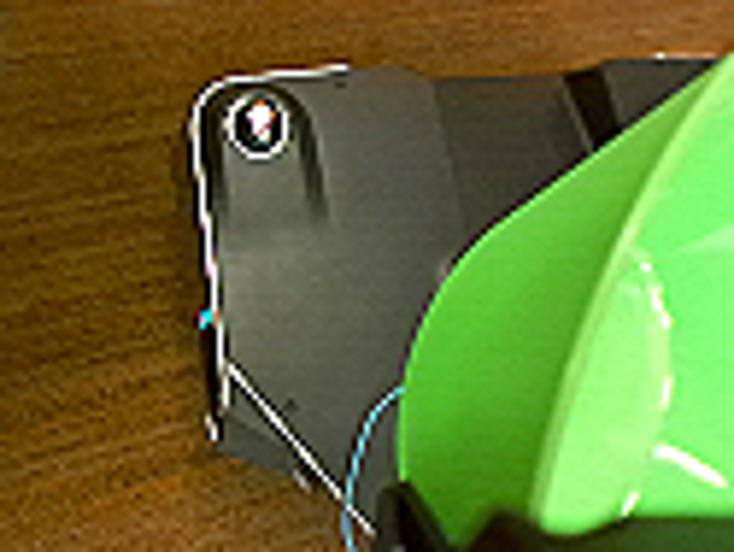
Q: what is the distance from camera to the surface at [654, 484] minus the distance to the surface at [484, 496]
Measure in centimeters. Just the number.
A: 6.7
Q: Distance from the surface at [578, 378] to the surface at [666, 208], in centimeters? Just the number.
A: 9.6
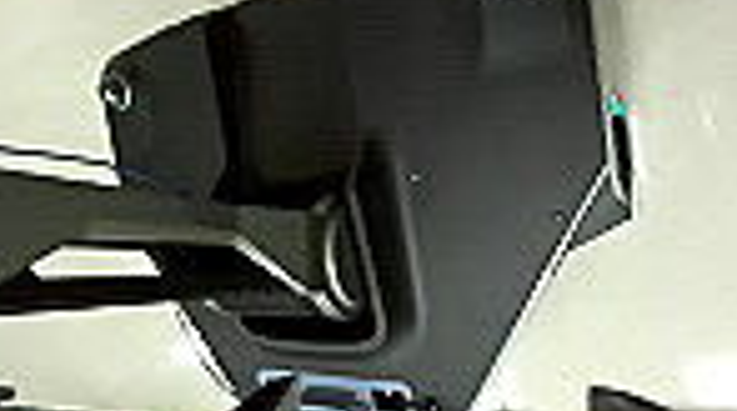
Q: Distance from the surface at [448, 2] to the surface at [333, 283], in centimeters? Just the number.
A: 27.3
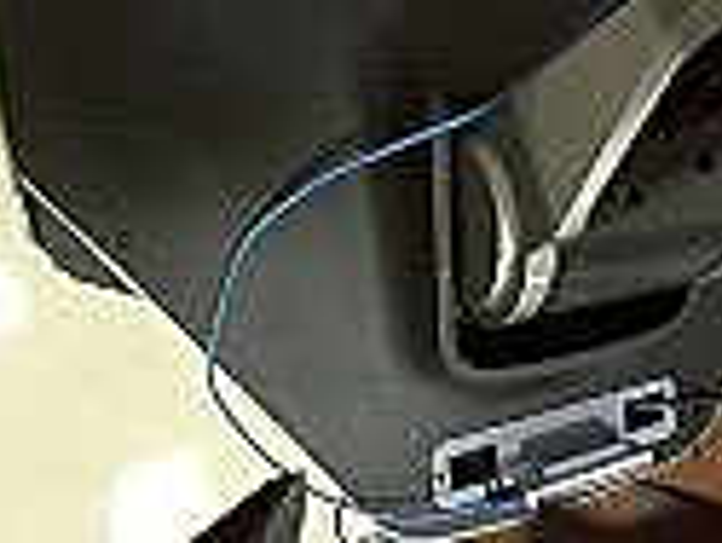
Q: Distance from the surface at [343, 187] to the surface at [77, 366], in centimeters? Just the number.
A: 47.1
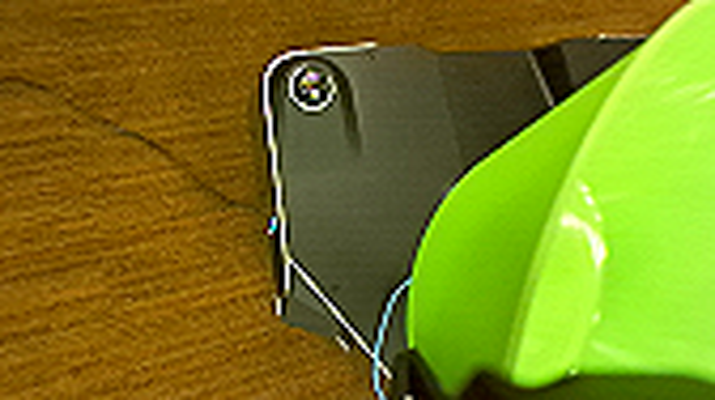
Q: Distance from the surface at [87, 151] to the surface at [695, 312], in centimeters? Just the number.
A: 81.0
